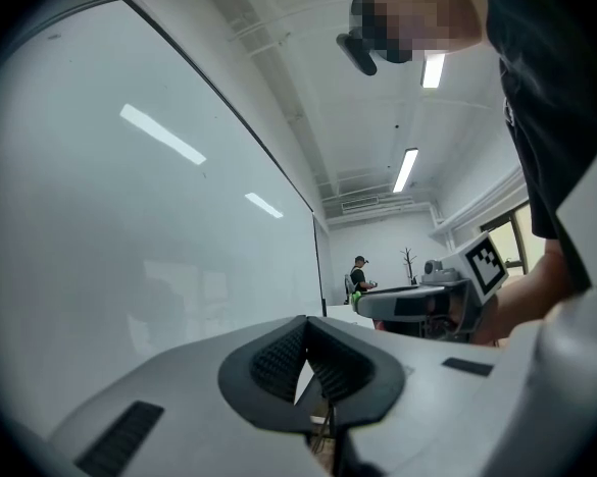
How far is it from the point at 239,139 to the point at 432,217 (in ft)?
14.948

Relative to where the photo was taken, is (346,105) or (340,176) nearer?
(346,105)

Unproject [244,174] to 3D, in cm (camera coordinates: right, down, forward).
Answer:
(-15.0, -17.6, 39.7)

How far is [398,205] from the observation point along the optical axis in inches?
138.06

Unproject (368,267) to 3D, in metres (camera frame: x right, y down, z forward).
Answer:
(1.842, 0.765, 3.756)

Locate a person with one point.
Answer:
[359,277]

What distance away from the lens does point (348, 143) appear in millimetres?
2483

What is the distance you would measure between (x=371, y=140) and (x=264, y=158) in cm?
281.4

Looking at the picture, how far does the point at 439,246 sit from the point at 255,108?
4.800 m

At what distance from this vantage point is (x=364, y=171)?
3.216 metres

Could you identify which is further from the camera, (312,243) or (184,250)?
(312,243)

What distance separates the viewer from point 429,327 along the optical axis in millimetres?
126

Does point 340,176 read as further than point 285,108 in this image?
Yes

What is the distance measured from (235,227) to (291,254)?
0.316 metres

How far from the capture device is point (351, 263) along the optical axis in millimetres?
3950

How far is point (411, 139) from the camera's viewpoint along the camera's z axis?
6.433 feet

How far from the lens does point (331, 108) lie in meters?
1.850

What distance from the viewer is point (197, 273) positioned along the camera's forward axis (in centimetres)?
23.2
